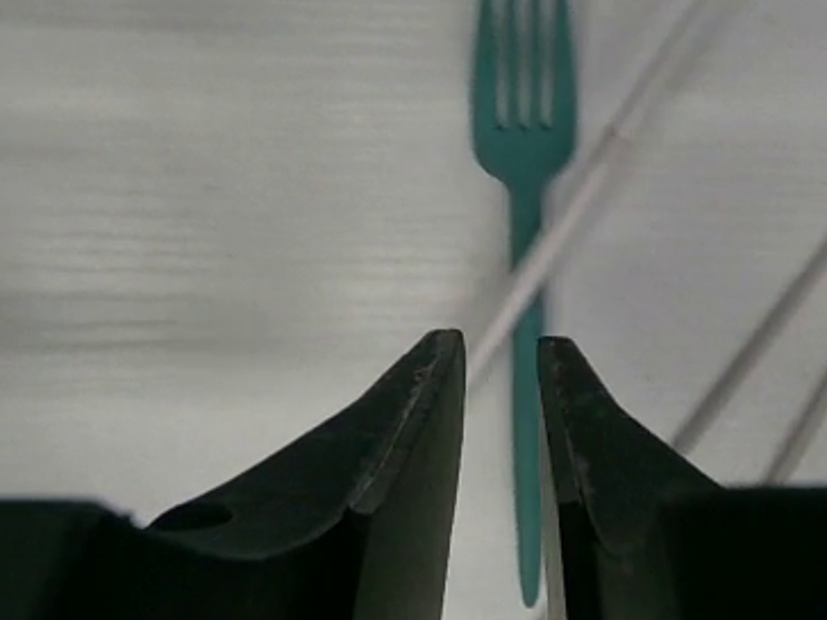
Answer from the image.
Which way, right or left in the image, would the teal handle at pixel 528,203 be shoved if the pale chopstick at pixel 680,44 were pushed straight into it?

left

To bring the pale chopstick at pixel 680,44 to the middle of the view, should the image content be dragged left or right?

left

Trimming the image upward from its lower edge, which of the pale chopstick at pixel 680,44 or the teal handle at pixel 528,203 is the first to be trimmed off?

the teal handle

